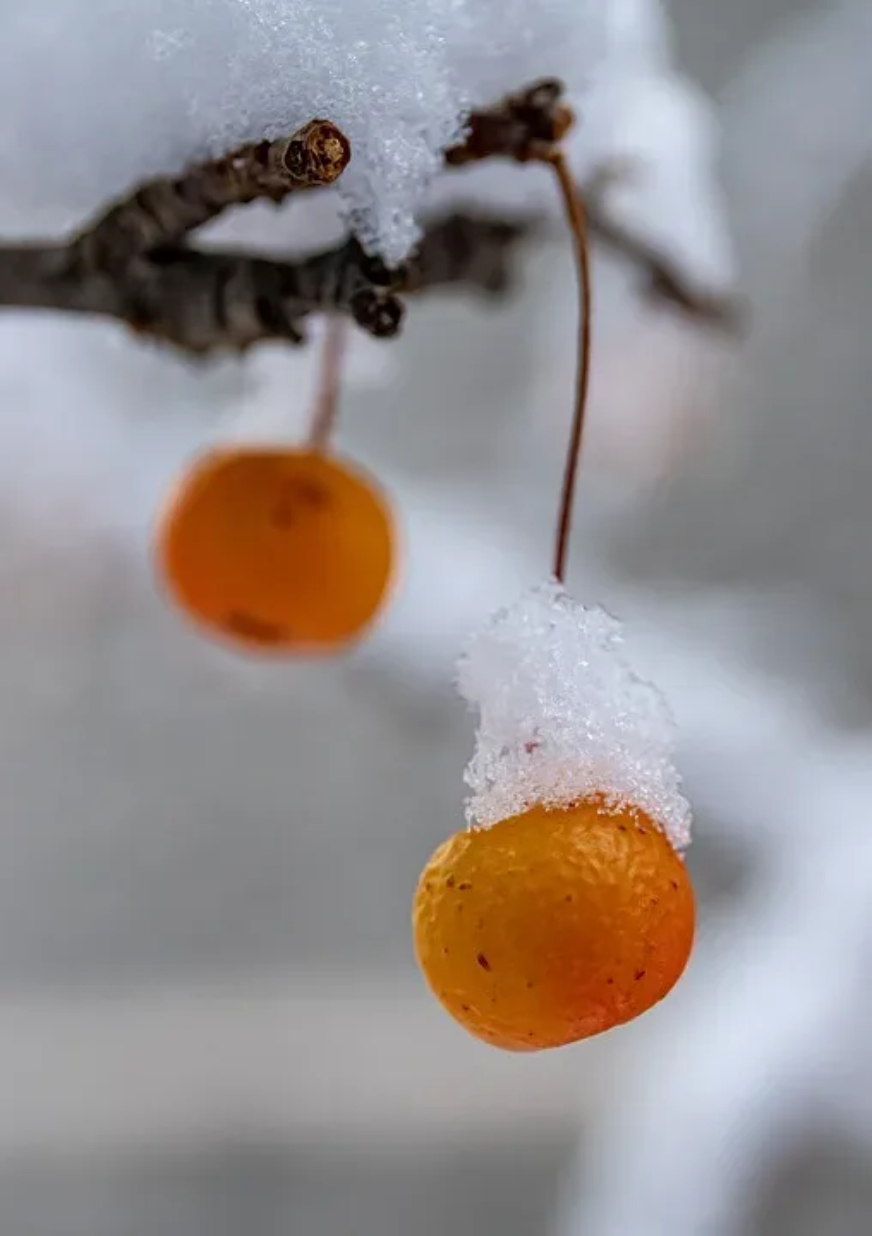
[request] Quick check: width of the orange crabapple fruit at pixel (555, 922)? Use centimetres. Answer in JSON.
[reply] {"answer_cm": 1.3}
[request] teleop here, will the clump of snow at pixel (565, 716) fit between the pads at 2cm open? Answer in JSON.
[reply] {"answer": true}
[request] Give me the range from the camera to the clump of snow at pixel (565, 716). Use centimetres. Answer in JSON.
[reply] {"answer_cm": 9.6}
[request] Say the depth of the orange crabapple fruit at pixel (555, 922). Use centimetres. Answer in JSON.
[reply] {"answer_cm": 9.0}
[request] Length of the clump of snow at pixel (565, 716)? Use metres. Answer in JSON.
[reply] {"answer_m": 0.014}
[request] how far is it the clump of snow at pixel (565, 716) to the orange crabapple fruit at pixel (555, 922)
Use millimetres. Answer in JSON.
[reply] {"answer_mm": 11}
